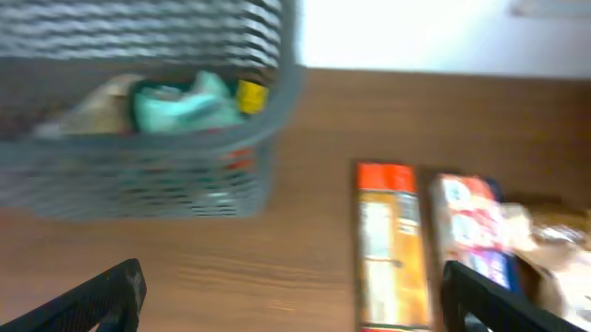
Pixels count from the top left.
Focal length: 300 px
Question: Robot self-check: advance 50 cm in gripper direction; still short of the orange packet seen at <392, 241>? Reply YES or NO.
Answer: NO.

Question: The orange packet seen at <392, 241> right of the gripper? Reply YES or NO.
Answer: YES.

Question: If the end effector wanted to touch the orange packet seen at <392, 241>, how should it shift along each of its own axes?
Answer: 13.5 cm right; 19.3 cm down; 25.7 cm forward.

